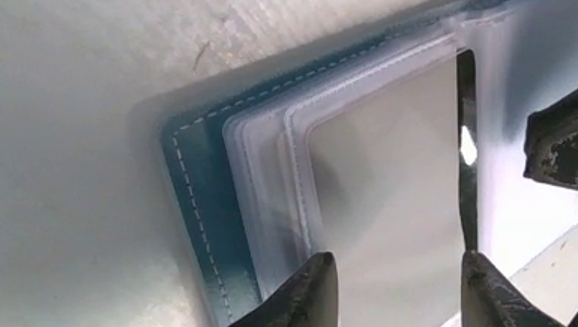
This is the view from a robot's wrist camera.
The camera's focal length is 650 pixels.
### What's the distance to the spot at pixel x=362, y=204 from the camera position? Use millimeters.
162

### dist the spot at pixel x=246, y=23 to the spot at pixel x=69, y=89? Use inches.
1.4

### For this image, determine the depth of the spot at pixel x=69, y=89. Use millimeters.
119

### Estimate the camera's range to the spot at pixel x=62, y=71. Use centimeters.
11.7

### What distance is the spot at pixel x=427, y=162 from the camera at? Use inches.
6.7

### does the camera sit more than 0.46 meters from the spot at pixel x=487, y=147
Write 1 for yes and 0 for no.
0

